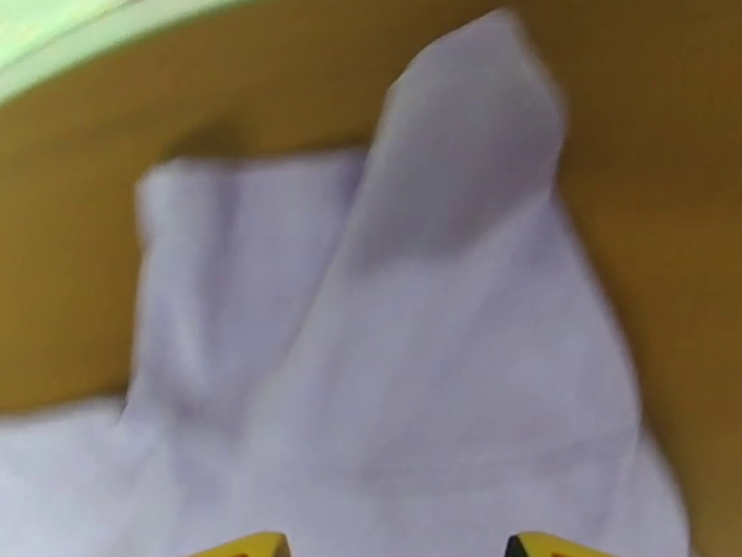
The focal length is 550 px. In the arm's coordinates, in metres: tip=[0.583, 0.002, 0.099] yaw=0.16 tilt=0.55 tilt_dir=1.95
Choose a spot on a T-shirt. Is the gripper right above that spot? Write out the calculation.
T-shirt: pixel (428, 361)
Spot straight below the gripper: (450, 435)
Gap right in the picture: about -0.006 m
Gap up in the picture: about 0.024 m
Picture right, in the arm's axes = (cos(yaw), sin(yaw)) = (cos(0.16), sin(0.16)) = (0.987, 0.159)
Picture up, in the arm's axes = (-sin(yaw), cos(yaw)) = (-0.159, 0.987)
Move = gap right * picture right + gap up * picture up = -0.006 * (0.987, 0.159) + 0.024 * (-0.159, 0.987) = (-0.010, 0.023) m
Target = tip + move = (0.583, 0.002) + (-0.010, 0.023) = (0.573, 0.025) m
Distance to move = sqrt((-0.010)^2 + 0.023^2) = 0.025 m
Lined up (within 0.02 m)? 0.025 >= 0.02, so no
